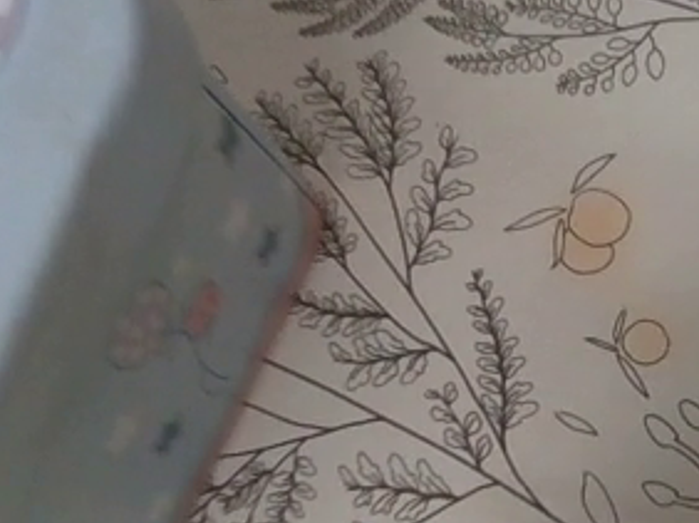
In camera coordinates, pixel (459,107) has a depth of 0.16 metres.
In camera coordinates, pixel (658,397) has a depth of 0.14 metres.
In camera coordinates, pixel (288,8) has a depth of 0.17 metres.
